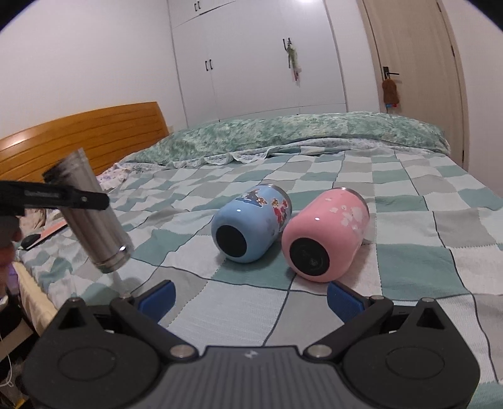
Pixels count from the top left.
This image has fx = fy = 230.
- If the pink cup near (322, 240) started tipping sideways toward the blue cup near (245, 227), which side of the pink cup near (322, 240), left or right as the camera sees it, would need a brace?
A) left B) right
- A
- An arm moving in from the image's right side grabs the first object it reaches horizontally. Which is it, the blue cup near (245, 227) or the pink cup near (322, 240)?
A) the pink cup B) the blue cup
- A
